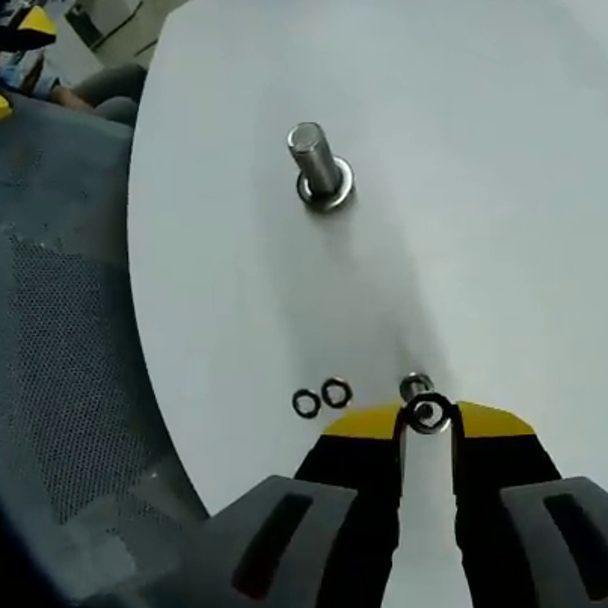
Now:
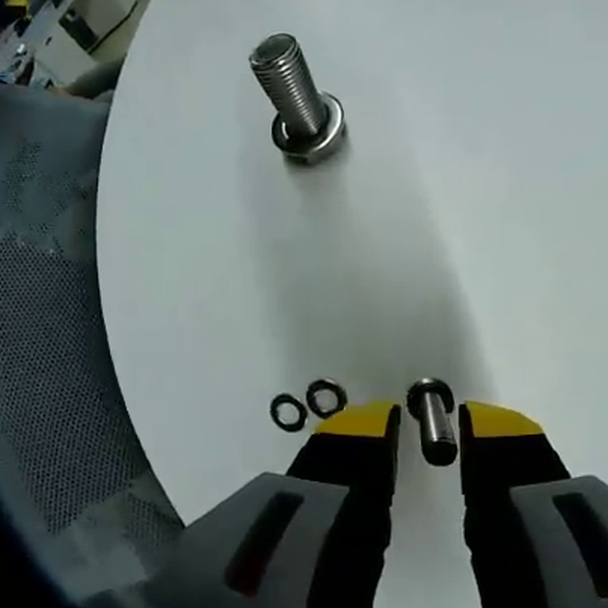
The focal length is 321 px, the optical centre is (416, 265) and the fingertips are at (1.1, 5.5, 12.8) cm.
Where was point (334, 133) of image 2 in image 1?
[346, 192]
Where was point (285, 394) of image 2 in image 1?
[304, 389]
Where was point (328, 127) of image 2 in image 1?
[341, 187]
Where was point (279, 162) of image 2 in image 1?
[301, 209]
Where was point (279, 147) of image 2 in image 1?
[302, 198]
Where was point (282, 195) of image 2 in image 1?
[303, 236]
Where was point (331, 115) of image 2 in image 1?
[343, 177]
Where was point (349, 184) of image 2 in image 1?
[357, 233]
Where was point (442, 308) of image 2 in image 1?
[433, 327]
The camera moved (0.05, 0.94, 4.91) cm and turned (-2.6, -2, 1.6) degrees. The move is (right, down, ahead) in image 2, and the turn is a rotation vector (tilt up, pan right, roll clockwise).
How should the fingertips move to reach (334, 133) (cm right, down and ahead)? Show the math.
Same point in image 1: (346, 192)
Lens distortion: too large to triangulate
Estimated depth ~ 13.5 cm
Right of the camera ~ -3.8 cm
Down from the camera ~ -6.1 cm
From the fingertips = (right, down, depth) - fingertips = (-3.8, -6.1, 13.5) - (1.1, 5.5, 12.8) = (-4.9, -11.6, 0.7) cm
If I closed now, would that point be between the fingertips? no
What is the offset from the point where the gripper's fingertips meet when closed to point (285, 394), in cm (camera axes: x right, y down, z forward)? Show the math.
Same point in image 1: (304, 389)
Lens distortion: large, but it mostly cancels out here
Without the rotation = (304, 389) rotated by (2.6, 2, -1.6) degrees = (321, 374)
Parallax in x = 321 - 285 = 36 px
Pixels from centre = 321 - 416 = -95 px
Depth = (focal length * move right - pixels from centre * move ahead) / parallax = (321 * 0.05 - (-95) * 4.91) / 36 = (16.05 - (-466.45)) / 36 = 482.5 / 36 = 13.4 cm
Right of the camera ~ -6.2 cm
Down from the camera ~ 6.1 cm
From the fingertips = (right, down, depth) - fingertips = (-6.2, 6.1, 13.4) - (1.1, 5.5, 12.8) = (-7.3, 0.6, 0.6) cm
If I closed now, would that point be between the fingertips? no
